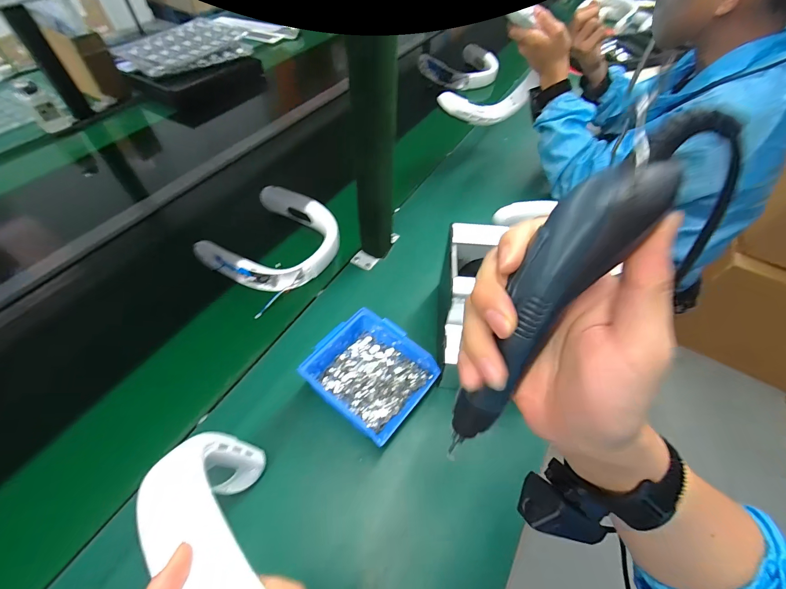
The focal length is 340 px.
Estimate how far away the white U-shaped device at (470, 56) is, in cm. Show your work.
Opposite edges: (421, 74), (497, 58)
Real size: about 25.2 cm
Apparent size = sqrt((497 - 421)^2 + (74 - 58)^2) = 78 px
Depth = focal length * real size / apparent size = 340 * 25.2 / 78 = 109.8 cm
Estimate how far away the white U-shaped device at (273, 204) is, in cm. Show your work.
Opposite edges: (231, 280), (324, 205)
Real size: about 21.0 cm
Apparent size = sqrt((324 - 231)^2 + (280 - 205)^2) = 119 px
Depth = focal length * real size / apparent size = 340 * 21.0 / 119 = 60.0 cm
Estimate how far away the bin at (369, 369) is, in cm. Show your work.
Opposite edges: (326, 335), (413, 409)
Real size: about 14.8 cm
Apparent size = sqrt((413 - 326)^2 + (409 - 335)^2) = 114 px
Depth = focal length * real size / apparent size = 340 * 14.8 / 114 = 44.1 cm
